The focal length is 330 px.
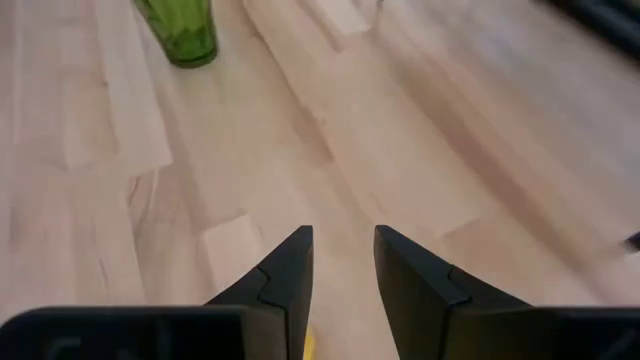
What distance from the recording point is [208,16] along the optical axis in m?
0.347

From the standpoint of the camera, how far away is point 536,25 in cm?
42.2

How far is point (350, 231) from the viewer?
0.270m

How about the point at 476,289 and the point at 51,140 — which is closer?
the point at 476,289

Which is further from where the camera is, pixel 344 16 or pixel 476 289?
pixel 344 16

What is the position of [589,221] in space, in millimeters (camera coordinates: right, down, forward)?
(235, 34, 279)

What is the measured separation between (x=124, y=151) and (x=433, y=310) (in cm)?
32.4

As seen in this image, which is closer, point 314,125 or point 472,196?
point 472,196

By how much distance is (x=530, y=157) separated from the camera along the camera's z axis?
0.312m

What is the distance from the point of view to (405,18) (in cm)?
42.5

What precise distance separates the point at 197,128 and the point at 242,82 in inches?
2.99

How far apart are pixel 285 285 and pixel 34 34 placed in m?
0.516

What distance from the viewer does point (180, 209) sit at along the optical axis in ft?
0.911

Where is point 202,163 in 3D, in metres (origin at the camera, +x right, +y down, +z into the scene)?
(-0.107, -0.018, 0.303)

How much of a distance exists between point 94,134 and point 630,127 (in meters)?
0.544

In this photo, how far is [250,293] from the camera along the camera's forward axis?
0.206 feet

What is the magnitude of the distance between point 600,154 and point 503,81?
12.1cm

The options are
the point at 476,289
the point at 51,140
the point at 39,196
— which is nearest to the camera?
the point at 476,289

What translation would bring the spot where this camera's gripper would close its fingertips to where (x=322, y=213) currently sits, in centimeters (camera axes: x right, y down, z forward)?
(-0.6, 0.8, 16.9)

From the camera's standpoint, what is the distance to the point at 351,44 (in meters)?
0.395

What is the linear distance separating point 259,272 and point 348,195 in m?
0.219

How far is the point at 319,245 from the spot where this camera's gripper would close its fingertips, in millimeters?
158

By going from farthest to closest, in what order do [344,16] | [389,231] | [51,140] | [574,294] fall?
[344,16], [51,140], [574,294], [389,231]

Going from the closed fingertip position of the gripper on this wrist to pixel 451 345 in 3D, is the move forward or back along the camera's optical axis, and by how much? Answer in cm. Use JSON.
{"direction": "back", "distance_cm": 4.9}

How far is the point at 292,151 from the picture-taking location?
31.1cm

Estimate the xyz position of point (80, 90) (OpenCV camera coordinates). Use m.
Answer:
(-0.257, -0.100, 0.350)

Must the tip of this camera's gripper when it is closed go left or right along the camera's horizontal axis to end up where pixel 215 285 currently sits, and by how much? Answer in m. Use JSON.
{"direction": "left", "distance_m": 0.088}
